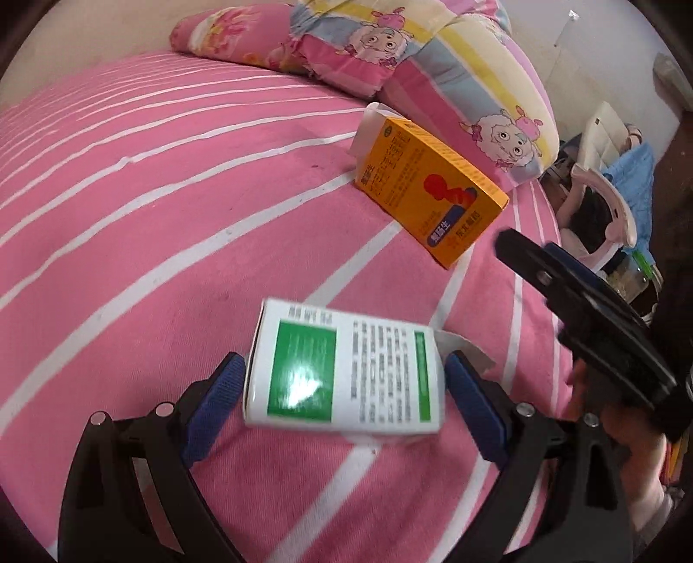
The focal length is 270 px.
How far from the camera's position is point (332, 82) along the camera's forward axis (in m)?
0.436

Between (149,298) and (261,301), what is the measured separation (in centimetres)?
5.9

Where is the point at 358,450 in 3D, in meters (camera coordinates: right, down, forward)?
(0.006, 0.073, 0.101)

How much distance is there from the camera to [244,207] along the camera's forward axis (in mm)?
164

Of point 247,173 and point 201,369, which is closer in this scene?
point 201,369

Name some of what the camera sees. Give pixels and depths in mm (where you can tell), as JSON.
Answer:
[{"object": "pink chair", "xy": [607, 208]}, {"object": "pink striped bed", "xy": [152, 217], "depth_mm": 131}, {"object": "orange medicine box", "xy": [429, 191], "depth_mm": 185}]

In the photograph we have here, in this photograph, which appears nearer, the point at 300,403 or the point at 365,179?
the point at 300,403

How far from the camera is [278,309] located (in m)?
0.086

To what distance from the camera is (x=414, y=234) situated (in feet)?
0.693

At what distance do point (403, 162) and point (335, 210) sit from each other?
0.065 m

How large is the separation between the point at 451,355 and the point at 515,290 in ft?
0.557

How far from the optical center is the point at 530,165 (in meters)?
0.332

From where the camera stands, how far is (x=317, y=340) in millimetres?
85

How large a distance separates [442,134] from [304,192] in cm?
34.7

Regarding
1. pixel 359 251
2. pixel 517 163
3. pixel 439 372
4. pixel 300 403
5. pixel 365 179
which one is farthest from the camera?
pixel 517 163

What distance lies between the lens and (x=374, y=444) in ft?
0.341

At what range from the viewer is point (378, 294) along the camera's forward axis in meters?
0.159

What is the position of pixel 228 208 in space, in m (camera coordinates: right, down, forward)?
(-0.076, -0.049, 0.158)
